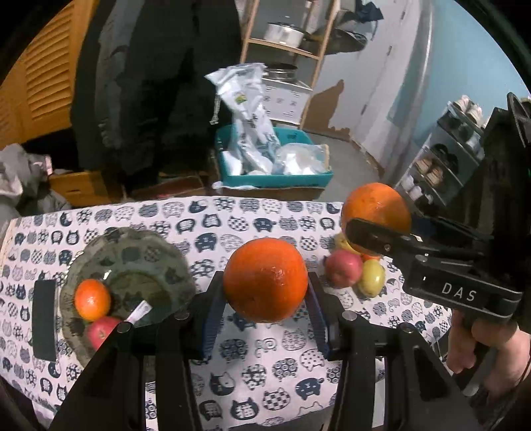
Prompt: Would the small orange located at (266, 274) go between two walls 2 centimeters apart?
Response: nope

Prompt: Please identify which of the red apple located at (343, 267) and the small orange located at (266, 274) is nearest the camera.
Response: small orange

